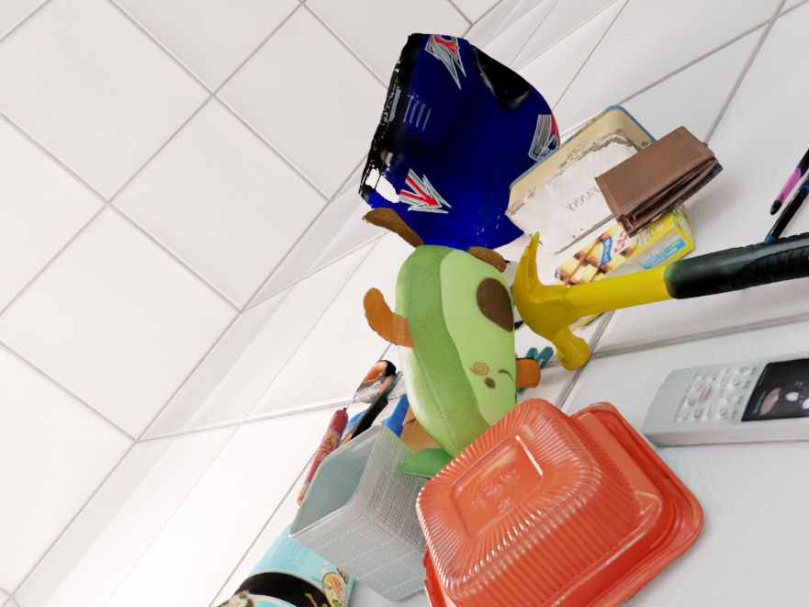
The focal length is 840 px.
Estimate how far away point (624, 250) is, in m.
0.768
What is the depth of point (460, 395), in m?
0.790
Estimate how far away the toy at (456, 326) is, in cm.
70.1
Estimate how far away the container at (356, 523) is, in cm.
68.4
